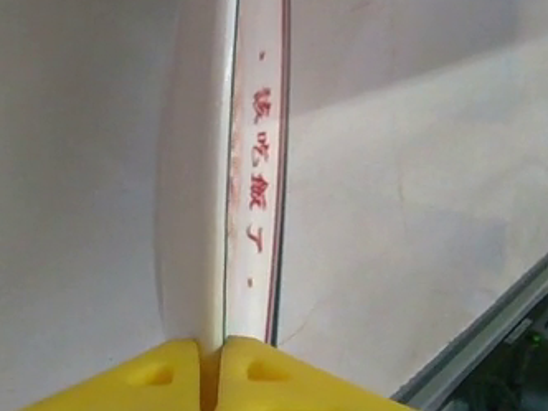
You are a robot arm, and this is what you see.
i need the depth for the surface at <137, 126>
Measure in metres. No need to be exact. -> The depth of the surface at <137, 126> is 0.20 m.
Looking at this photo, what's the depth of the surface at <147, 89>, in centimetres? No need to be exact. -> In camera coordinates, the surface at <147, 89> has a depth of 20 cm.
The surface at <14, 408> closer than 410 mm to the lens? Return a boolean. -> true
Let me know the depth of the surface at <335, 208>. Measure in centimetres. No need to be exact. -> From the lens, the surface at <335, 208> is about 30 cm away.
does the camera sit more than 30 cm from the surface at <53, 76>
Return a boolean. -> false
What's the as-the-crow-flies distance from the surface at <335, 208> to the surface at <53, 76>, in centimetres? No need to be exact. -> Measured in 3D, the distance from the surface at <335, 208> to the surface at <53, 76> is 16 cm.
